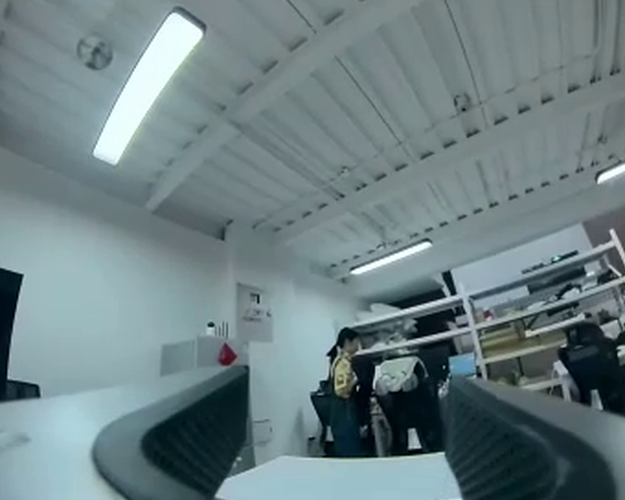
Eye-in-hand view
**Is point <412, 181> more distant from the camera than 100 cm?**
yes

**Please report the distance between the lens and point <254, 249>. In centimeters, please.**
309.5 cm

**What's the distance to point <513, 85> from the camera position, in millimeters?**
1566 mm

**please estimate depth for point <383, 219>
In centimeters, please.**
312.2 cm

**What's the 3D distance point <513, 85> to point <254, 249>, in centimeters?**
289.0 cm

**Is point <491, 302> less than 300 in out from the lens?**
yes

